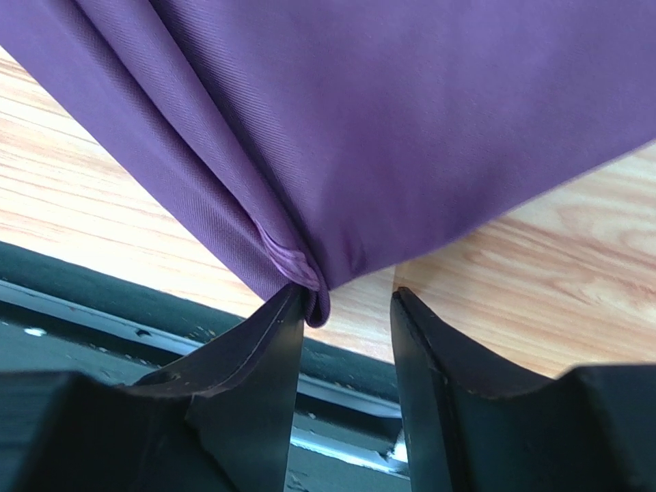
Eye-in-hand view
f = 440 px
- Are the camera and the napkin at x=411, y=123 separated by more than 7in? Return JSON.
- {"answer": false}
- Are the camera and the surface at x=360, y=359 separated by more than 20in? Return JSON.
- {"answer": false}
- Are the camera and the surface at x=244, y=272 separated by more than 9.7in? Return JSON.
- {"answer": false}
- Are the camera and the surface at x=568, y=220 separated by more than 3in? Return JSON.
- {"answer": true}
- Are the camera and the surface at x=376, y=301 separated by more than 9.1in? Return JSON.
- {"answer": false}
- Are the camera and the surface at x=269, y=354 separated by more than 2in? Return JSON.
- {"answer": true}
